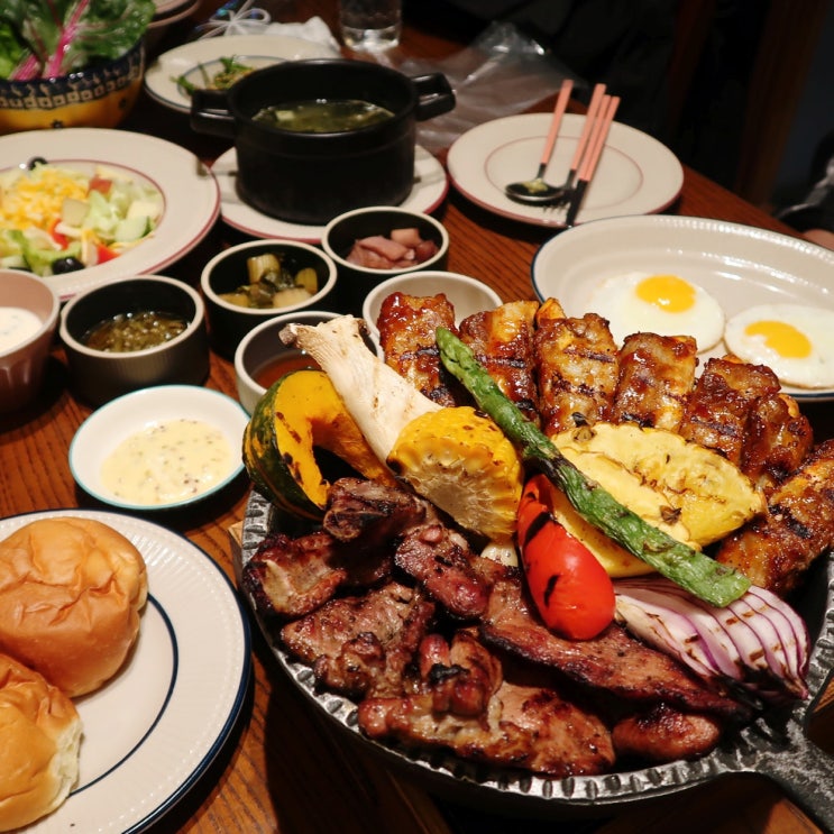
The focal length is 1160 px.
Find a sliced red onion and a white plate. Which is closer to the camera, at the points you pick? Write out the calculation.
Sliced red onion: at (722, 635), depth: about 43.5 cm
White plate: at (312, 235), depth: about 77.1 cm
Compare the depths: 43.5 < 77.1
Closer: sliced red onion
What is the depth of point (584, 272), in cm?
74.9
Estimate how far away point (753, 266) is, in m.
0.77
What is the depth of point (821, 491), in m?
0.49
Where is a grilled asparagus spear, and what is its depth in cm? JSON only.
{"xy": [589, 489], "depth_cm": 45.5}
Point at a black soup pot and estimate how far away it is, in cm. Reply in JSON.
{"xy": [328, 155], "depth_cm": 73.9}
